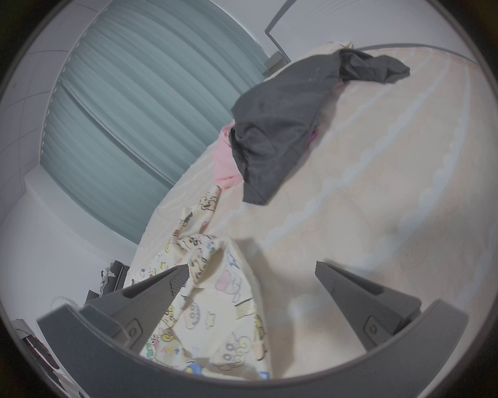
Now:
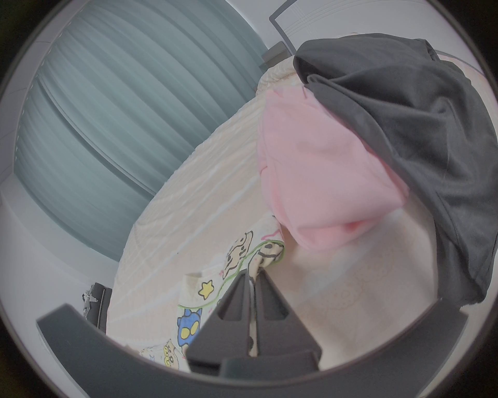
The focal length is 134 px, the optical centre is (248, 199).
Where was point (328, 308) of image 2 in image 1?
[222, 204]
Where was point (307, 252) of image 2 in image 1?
[224, 190]
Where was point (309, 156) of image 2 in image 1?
[222, 157]
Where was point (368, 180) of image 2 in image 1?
[233, 163]
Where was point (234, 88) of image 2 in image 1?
[238, 93]
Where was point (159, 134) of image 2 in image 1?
[177, 134]
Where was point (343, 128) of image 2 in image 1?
[229, 147]
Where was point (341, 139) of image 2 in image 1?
[229, 151]
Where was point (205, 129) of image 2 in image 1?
[214, 129]
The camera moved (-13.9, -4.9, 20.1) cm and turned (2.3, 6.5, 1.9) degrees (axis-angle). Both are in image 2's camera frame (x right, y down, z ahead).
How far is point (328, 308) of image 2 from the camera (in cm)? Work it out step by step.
In image 1: (222, 204)
Lens distortion: too large to triangulate
Depth by eye ≈ 6.6 cm
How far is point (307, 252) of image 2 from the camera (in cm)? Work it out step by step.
In image 1: (224, 190)
Lens distortion: too large to triangulate
Depth by eye ≈ 9.9 cm
